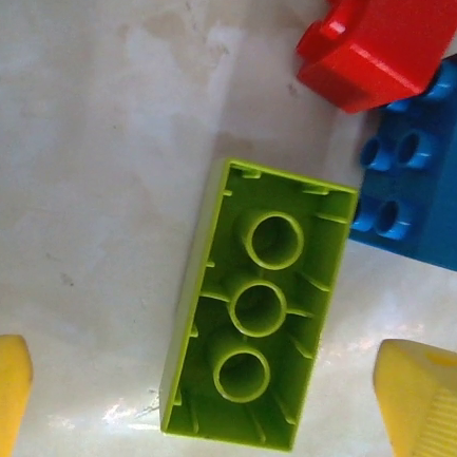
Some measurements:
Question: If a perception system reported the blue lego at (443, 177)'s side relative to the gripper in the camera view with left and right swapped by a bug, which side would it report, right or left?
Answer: left

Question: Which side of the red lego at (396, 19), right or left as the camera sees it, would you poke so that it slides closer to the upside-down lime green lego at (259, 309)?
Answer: right

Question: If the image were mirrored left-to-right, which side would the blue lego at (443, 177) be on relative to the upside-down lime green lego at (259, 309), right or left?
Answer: left

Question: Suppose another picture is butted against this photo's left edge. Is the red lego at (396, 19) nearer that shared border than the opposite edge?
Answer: no

